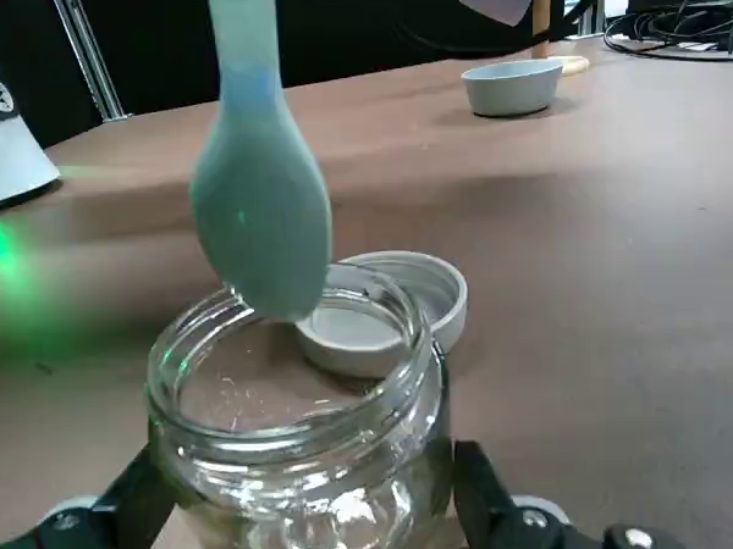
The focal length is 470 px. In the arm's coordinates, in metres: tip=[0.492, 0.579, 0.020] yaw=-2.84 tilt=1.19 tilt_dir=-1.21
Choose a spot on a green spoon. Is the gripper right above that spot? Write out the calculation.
Green spoon: pixel (259, 193)
Spot straight below the gripper: (327, 483)
Offset right in the picture ≈ -0.006 m
Offset up in the picture ≈ 0.034 m
Picture right, in the arm's axes = (cos(yaw), sin(yaw)) = (cos(-2.84), sin(-2.84)) = (-0.955, -0.297)
Picture up, in the arm's axes = (-sin(yaw), cos(yaw)) = (0.297, -0.955)
Move = offset right · picture right + offset up · picture up = -0.006 · (-0.955, -0.297) + 0.034 · (0.297, -0.955) = (0.016, -0.031) m
New position = tip + move = (0.492, 0.579) + (0.016, -0.031) = (0.508, 0.548) m
Distance to move = √(0.016² + (-0.031)²) = 0.035 m
Lined up (within 0.02 m)? 0.035 ≥ 0.02, so no
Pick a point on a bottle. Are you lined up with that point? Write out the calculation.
Bottle: pixel (297, 437)
Spot straight below the gripper: (327, 483)
Offset right in the picture ≈ 0.003 m
Offset up in the picture ≈ -0.030 m, ignoring height (the point only appears above the landing spot because of the viewpoint)
Picture right, in the arm's axes = (cos(yaw), sin(yaw)) = (cos(-2.84), sin(-2.84)) = (-0.955, -0.297)
Picture up, in the arm's axes = (-sin(yaw), cos(yaw)) = (0.297, -0.955)
Move = offset right · picture right + offset up · picture up = 0.003 · (-0.955, -0.297) + (-0.030) · (0.297, -0.955) = (-0.012, 0.028) m
New position = tip + move = (0.492, 0.579) + (-0.012, 0.028) = (0.480, 0.607) m
Distance to move = √((-0.012)² + 0.028²) = 0.030 m
Lined up (within 0.02 m)? 0.030 ≥ 0.02, so no
